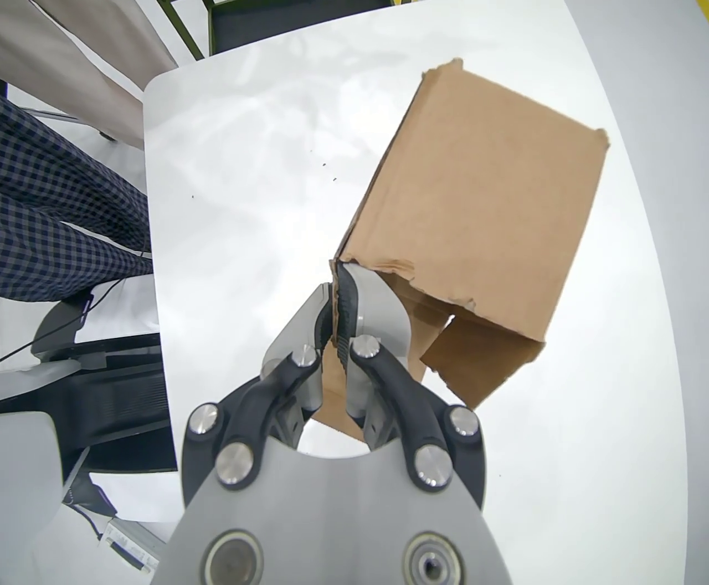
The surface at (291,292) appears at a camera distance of 0.32 meters.
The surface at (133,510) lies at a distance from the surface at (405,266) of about 0.88 meters.
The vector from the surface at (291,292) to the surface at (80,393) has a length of 0.61 meters.
